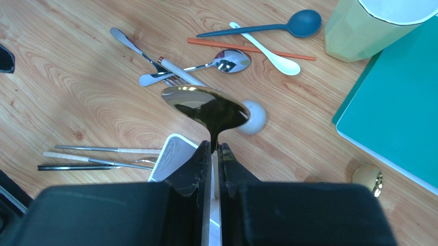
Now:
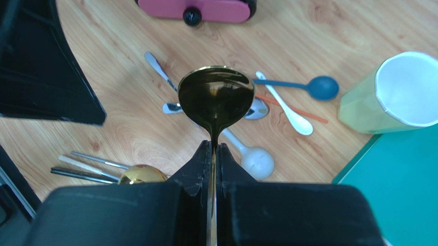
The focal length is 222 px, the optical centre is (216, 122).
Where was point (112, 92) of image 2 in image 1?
[85, 77]
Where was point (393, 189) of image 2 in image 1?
[399, 113]
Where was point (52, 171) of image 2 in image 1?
[39, 169]
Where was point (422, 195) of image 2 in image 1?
[431, 113]
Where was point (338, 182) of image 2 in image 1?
[338, 121]
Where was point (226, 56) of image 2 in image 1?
[194, 13]
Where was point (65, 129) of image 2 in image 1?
[44, 125]
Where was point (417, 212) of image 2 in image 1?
[428, 132]
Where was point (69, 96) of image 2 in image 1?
moved
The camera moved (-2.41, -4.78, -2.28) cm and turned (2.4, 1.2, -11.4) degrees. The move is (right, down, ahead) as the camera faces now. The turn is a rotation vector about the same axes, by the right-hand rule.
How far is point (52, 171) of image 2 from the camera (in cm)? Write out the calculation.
Same point in image 1: (39, 169)
Lens distortion: small
With the camera's turn undone = (39, 169) rotated by (-2.4, -1.2, 11.4) degrees = (23, 142)
Disparity in x = 23 - 52 = -29 px
Pixels from centre = 23 - 216 = -193 px
Depth = (focal length × move right - pixels from centre × move ahead) / disparity = (222 × (-2.41) - (-193) × (-2.28)) / (-29) = (-535.02 - 440.04) / (-29) = -975.06 / (-29) = 33.6 cm
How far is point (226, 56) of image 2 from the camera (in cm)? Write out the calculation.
Same point in image 1: (194, 13)
Lens distortion: small
With the camera's turn undone = (194, 13) rotated by (-2.4, -1.2, 11.4) degrees = (210, 22)
Disparity in y = 22 - 56 = -34 px
Pixels from centre = 22 - 122 = -100 px
Depth = (focal length × move down - pixels from centre × move ahead) / disparity = (222 × (-4.78) - (-100) × (-2.28)) / (-34) = (-1061.16 - 228) / (-34) = -1289.16 / (-34) = 37.9 cm
